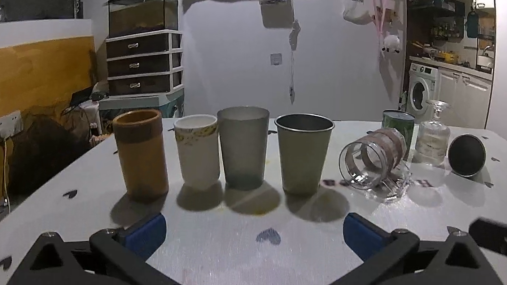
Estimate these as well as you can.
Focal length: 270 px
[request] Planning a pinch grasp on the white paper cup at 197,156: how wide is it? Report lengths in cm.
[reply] roughly 5.7 cm
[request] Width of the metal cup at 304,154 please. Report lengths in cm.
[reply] roughly 6.3 cm
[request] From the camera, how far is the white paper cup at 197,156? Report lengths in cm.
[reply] roughly 35.8 cm
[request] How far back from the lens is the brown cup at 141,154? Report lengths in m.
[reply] roughly 0.329 m
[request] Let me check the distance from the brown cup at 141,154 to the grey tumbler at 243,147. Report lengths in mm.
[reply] roughly 134 mm
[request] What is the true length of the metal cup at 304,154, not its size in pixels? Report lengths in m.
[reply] roughly 0.119 m
